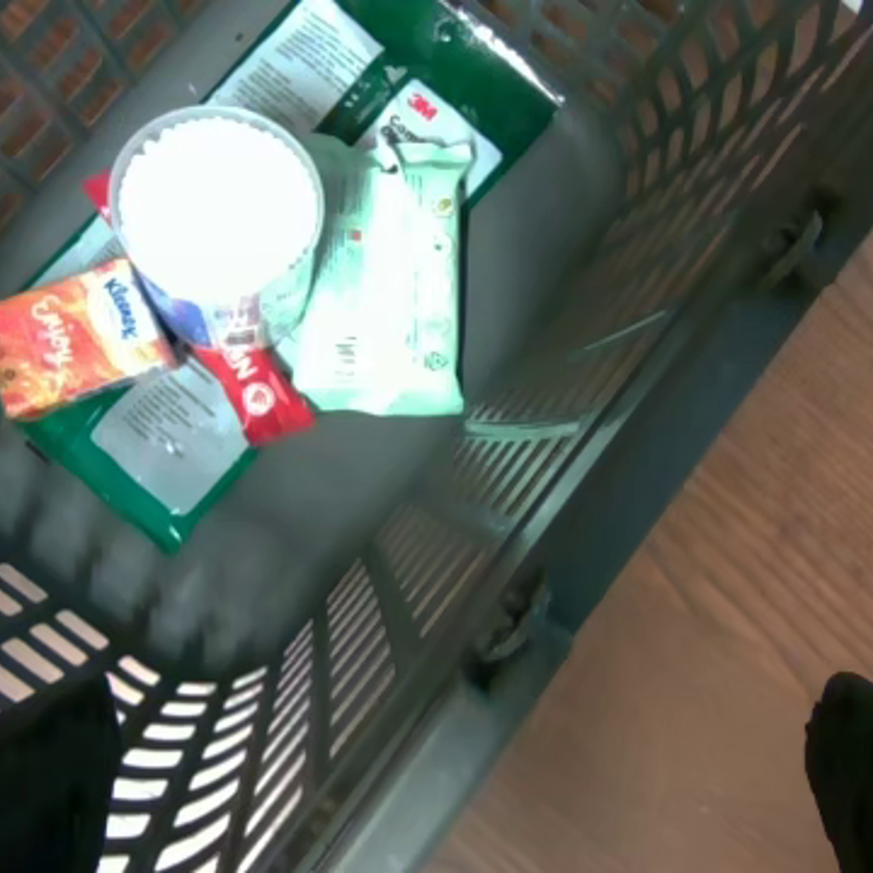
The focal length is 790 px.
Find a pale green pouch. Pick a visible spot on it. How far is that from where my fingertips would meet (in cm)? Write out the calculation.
Where the fingertips would meet: at (448, 715), depth ≈ 9.5 cm
Pale green pouch: at (372, 352), depth ≈ 38.1 cm
Ahead = object depth - fingertip depth = 38.1 - 9.5 = 28.6 cm
Right of the fingertips ≈ -4.0 cm
Down from the fingertips ≈ -7.4 cm
Straight-line distance = √(ahead² + right² + down²) = √(28.6² + (-4.0)² + (-7.4)²) = 29.8 cm
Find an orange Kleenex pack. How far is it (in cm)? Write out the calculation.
Pixel: (71, 338)
Edge pixels: (54, 284), (92, 394)
Size in pixels = √((92 - 54)² + (394 - 284)²) = 116 px
Physical size ≈ 5.2 cm
Distance from the camera = focal length × physical size / size in pixels = 790 × 5.2 / 116 = 35.4 cm
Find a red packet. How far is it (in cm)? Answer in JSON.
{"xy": [275, 413], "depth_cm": 37.6}
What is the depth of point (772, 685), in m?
0.447
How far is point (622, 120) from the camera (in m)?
0.399
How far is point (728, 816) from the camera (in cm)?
44.0
